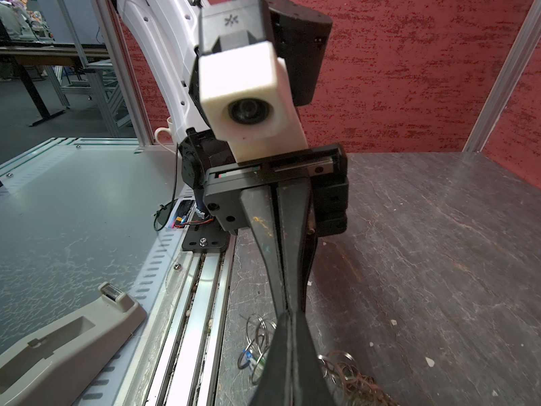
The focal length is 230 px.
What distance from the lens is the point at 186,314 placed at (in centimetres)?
30.3

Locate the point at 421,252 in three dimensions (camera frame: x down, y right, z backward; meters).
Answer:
(0.076, 0.252, -0.363)

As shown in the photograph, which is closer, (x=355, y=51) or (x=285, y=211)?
(x=285, y=211)

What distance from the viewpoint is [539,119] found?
519mm

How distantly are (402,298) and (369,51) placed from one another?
56.0cm

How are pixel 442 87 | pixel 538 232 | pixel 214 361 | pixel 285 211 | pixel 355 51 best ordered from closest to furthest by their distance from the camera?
1. pixel 285 211
2. pixel 214 361
3. pixel 538 232
4. pixel 355 51
5. pixel 442 87

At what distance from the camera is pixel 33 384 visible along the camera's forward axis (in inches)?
8.14

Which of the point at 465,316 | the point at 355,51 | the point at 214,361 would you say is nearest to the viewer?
the point at 214,361

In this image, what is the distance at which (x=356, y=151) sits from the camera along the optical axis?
0.718 m

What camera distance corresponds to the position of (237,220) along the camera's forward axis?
175mm

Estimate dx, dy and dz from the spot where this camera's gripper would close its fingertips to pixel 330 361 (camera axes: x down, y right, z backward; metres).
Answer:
(0.114, 0.060, -0.154)

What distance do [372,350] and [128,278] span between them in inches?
13.14

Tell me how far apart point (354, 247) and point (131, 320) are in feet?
1.049

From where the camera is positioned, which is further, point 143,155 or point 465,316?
point 143,155

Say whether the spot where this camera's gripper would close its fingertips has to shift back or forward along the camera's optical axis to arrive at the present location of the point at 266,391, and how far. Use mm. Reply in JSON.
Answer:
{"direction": "back", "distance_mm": 35}

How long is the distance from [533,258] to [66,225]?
796 millimetres

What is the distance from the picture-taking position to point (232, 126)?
10.3cm

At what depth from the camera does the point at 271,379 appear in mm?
64

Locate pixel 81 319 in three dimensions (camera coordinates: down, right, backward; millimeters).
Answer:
(116, -200, -263)

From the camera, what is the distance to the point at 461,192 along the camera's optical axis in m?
0.493

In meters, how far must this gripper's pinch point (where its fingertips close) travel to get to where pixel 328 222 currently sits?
0.098

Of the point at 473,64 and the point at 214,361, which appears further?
the point at 473,64

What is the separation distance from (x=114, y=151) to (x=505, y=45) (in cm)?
108.9

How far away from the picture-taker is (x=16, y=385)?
205 millimetres

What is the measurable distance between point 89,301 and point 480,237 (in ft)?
2.031

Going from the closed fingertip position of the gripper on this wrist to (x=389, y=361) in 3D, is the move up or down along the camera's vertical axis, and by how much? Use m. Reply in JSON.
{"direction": "down", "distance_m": 0.117}

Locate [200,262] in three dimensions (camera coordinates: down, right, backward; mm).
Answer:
(85, -106, -366)
